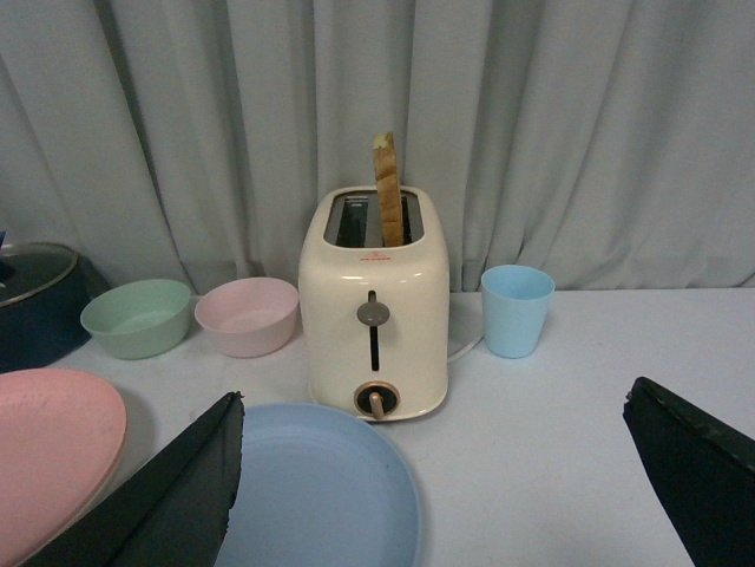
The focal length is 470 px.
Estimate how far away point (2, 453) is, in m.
0.409
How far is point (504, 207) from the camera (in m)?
0.553
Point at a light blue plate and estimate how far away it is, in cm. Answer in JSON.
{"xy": [312, 490], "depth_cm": 37.5}
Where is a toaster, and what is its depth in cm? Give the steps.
Position in the image: (335, 307)
Edges: (301, 302), (448, 302)
Span in the image = 448 - 301 = 147 px
Real span ≈ 12.2 cm
Distance from the camera = focal length * real span / span in the image = 470 * 12.2 / 147 = 39.0 cm
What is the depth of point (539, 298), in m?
0.464
